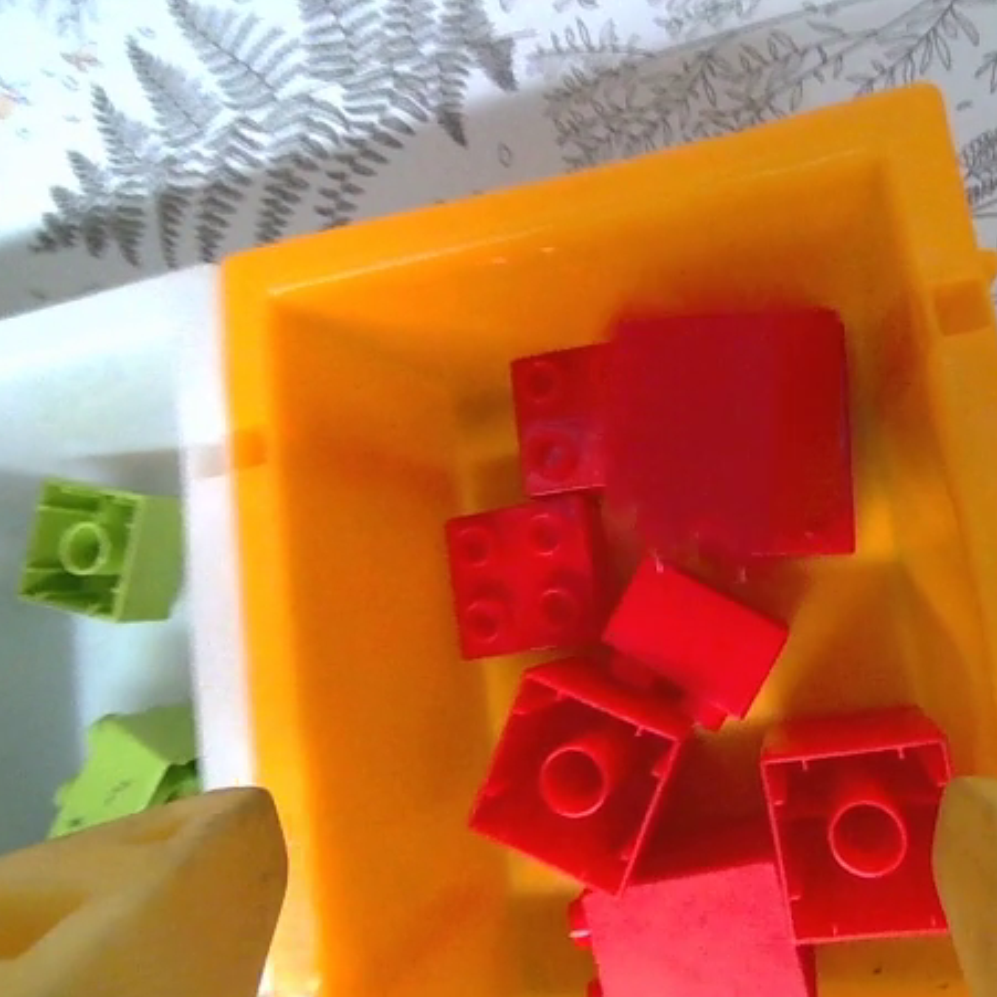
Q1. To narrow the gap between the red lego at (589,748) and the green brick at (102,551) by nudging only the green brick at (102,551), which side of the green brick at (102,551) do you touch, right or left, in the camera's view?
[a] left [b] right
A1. [a] left

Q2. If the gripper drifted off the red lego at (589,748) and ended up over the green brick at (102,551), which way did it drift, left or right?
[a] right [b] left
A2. [b] left

